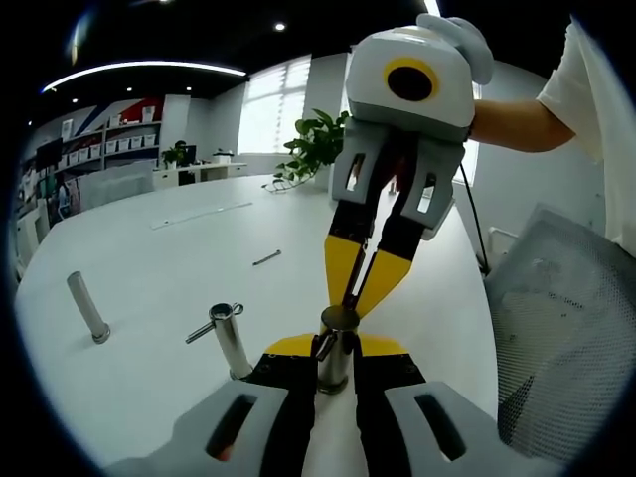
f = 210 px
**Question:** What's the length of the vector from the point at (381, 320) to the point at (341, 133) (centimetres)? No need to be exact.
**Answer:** 80cm

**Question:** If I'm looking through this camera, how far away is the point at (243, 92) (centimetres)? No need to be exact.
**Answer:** 324cm

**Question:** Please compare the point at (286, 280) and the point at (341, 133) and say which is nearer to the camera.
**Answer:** the point at (286, 280)

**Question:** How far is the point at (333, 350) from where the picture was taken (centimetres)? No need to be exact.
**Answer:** 10cm

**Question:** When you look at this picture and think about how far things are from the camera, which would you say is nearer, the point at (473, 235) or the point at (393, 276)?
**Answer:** the point at (393, 276)

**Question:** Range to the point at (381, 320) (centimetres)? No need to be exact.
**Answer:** 19cm

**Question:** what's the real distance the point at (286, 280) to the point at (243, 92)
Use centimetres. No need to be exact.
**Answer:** 469cm

